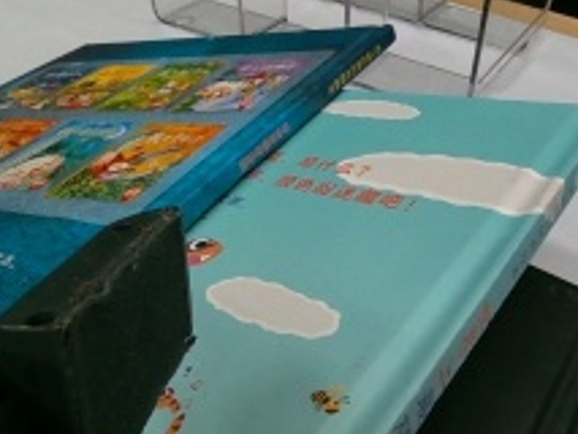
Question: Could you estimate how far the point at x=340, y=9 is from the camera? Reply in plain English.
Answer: The depth of the point at x=340, y=9 is 43.5 cm.

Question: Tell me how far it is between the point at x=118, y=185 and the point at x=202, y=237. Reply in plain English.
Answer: As the crow flies, the point at x=118, y=185 to the point at x=202, y=237 is 4.3 cm.

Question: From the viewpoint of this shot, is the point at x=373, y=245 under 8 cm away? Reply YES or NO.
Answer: NO

